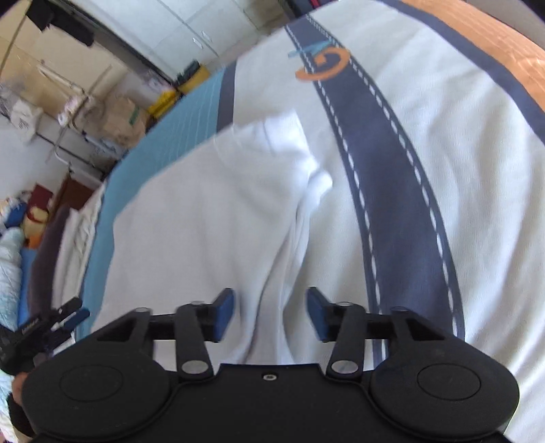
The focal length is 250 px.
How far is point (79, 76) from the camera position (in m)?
1.21

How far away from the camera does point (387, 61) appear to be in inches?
7.12

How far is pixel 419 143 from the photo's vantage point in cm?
14.1

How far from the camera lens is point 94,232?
53.0cm

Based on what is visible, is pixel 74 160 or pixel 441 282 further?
pixel 74 160

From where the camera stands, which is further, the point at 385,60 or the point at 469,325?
the point at 385,60

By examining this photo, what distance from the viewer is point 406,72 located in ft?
0.54

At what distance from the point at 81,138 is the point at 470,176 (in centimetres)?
238.0

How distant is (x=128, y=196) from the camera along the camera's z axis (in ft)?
1.42

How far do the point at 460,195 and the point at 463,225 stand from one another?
0.064 ft

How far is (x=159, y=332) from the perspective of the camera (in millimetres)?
79

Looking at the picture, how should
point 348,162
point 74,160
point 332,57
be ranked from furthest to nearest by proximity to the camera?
point 74,160 > point 332,57 > point 348,162

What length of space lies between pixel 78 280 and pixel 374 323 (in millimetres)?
676

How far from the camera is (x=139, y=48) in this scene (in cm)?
117.9

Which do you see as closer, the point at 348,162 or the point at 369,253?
the point at 369,253

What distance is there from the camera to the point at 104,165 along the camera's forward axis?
65.62 inches

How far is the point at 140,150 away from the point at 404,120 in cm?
53.9

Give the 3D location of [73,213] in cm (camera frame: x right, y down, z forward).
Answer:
(-57.2, -6.5, 57.5)

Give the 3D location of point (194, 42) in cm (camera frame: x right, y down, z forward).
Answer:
(-50.4, -130.5, 128.6)

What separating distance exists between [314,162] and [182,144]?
25.0 centimetres

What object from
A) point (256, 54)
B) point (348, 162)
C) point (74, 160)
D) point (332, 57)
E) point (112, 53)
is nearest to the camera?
point (348, 162)

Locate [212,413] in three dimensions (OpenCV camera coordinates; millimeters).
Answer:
(-12, 37, 42)
